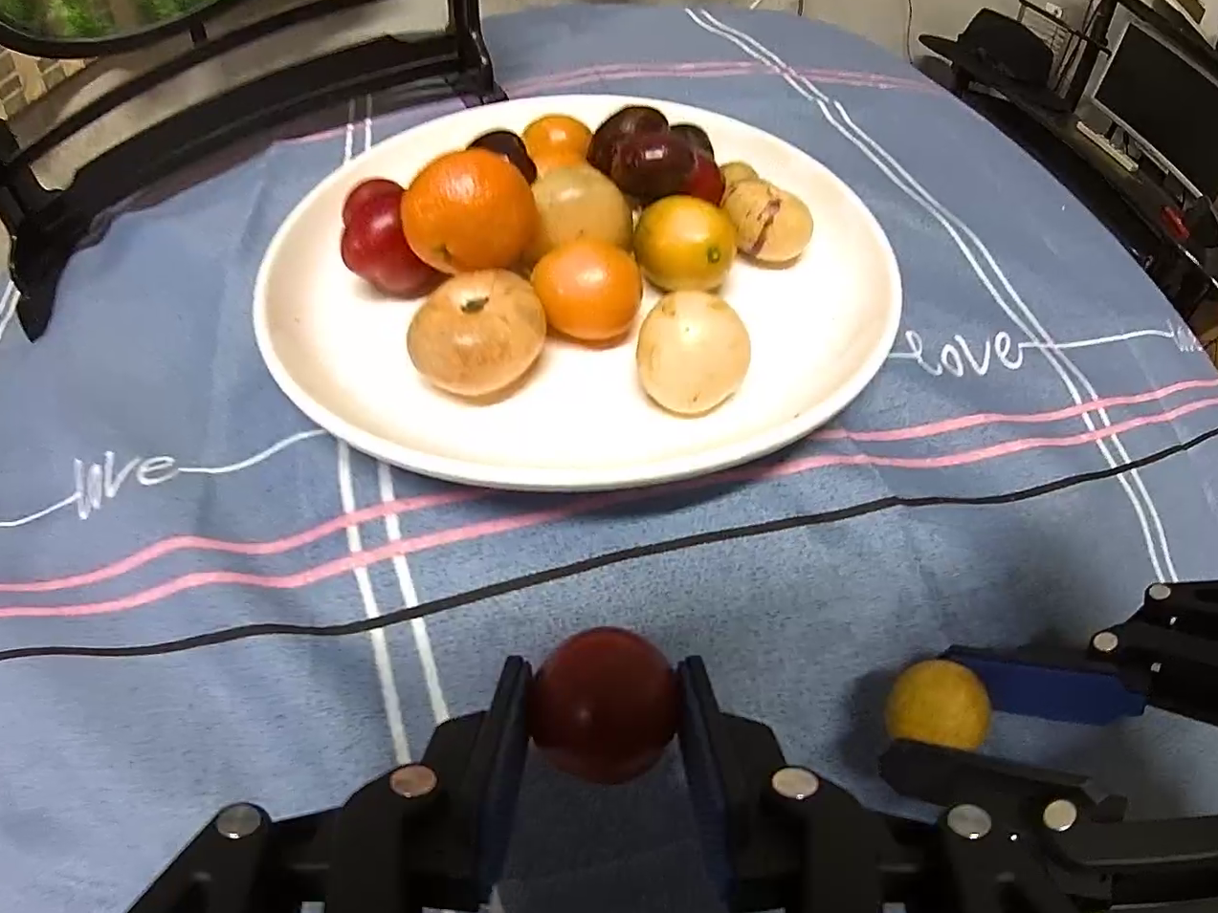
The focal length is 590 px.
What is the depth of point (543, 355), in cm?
20.0
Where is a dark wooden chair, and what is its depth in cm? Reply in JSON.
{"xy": [266, 94], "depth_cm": 25.9}
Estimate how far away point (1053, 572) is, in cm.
16.8
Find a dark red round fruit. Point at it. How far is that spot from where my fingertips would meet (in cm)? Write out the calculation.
Where the fingertips would meet: pixel (598, 673), depth ≈ 13.1 cm
Dark red round fruit: pixel (606, 716), depth ≈ 10.4 cm
Ahead = object depth − fingertip depth = 10.4 − 13.1 = -2.7 cm
Right of the fingertips ≈ 0.1 cm
Down from the fingertips ≈ 0.1 cm
Straight-line distance = √(ahead² + right² + down²) = √((-2.7)² + 0.1² + 0.1²) = 2.7 cm
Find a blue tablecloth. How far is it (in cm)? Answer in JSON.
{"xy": [122, 726], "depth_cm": 13.7}
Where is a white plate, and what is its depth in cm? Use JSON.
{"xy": [316, 364], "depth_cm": 18.1}
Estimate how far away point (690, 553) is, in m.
0.17
